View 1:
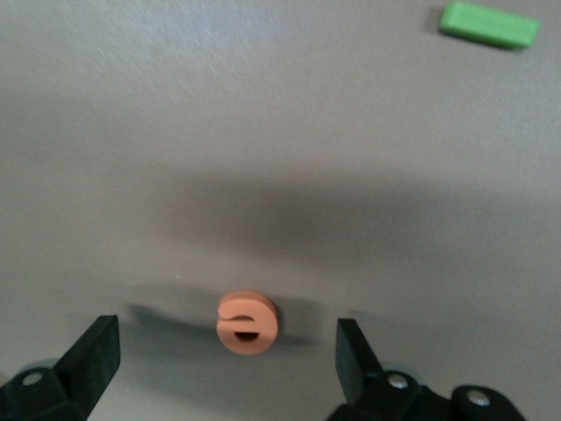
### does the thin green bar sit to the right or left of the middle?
right

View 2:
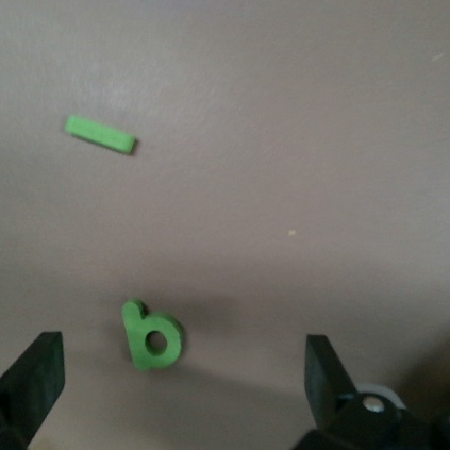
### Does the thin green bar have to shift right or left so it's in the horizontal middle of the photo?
right

